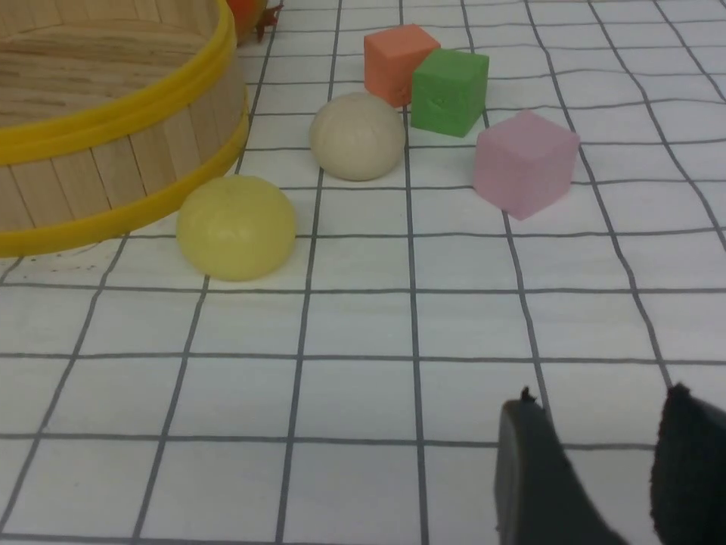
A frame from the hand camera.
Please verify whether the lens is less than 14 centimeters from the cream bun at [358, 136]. no
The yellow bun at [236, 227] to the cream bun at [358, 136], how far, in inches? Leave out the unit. 3.5
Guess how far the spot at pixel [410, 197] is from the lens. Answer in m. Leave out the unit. 0.355
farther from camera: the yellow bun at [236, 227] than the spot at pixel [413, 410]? yes
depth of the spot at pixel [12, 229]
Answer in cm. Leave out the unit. 31.9
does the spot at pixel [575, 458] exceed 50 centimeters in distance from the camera no
